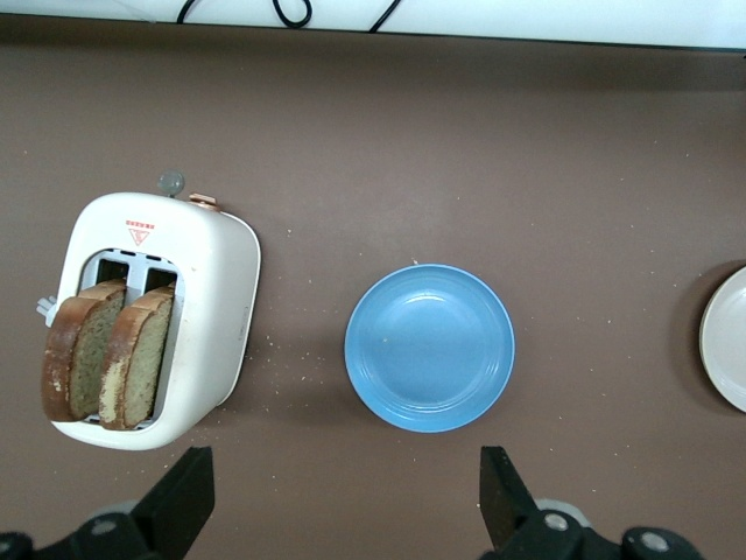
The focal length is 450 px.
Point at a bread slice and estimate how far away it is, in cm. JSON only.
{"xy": [86, 315], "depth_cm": 32.9}
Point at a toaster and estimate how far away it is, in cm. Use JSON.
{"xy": [152, 239], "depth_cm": 37.5}
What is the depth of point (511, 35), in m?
0.538
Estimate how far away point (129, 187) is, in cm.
53.0
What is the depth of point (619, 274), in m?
0.557
